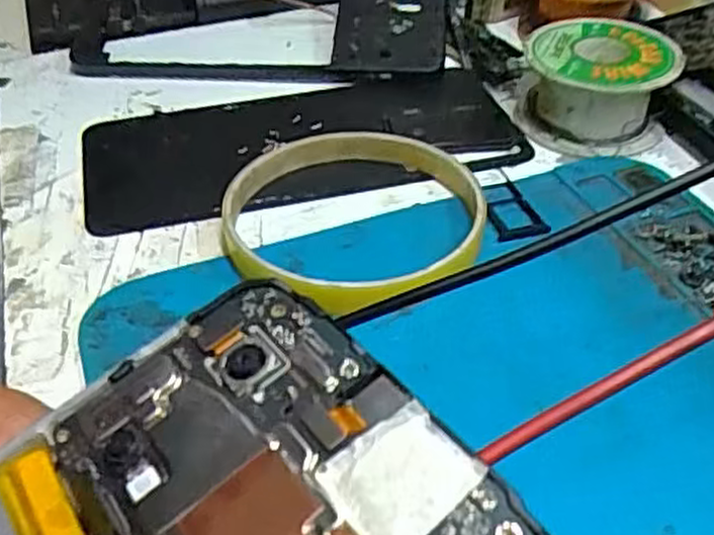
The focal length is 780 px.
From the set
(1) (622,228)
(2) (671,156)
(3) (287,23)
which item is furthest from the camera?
(3) (287,23)

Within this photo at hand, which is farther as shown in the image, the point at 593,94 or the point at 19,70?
the point at 19,70

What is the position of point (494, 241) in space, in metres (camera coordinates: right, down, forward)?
(0.042, -0.008, 0.244)

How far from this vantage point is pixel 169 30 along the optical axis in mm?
363

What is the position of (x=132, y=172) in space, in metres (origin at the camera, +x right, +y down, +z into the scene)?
(-0.084, -0.035, 0.284)

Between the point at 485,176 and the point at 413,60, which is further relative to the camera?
the point at 413,60

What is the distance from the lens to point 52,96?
32.8 cm

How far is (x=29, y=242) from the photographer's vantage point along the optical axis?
0.251m

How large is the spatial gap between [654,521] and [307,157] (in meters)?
0.161

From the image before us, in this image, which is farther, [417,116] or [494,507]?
[417,116]

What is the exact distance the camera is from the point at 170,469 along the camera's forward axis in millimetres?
110

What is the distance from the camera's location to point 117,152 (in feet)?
0.962

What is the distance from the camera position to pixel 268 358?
0.118 metres

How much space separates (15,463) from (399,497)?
0.196 feet

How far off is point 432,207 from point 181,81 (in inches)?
5.33

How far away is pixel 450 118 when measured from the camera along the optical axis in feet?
0.977

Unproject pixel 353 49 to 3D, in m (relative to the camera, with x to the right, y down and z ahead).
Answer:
(-0.002, -0.091, 0.324)

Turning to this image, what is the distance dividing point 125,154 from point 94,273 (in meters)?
0.071

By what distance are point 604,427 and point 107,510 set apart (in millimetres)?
126

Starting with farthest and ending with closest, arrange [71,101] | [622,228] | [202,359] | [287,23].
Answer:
[287,23]
[71,101]
[622,228]
[202,359]

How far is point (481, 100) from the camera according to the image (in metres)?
0.312

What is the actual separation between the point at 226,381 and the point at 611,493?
0.338ft

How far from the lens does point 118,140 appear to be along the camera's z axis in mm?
299
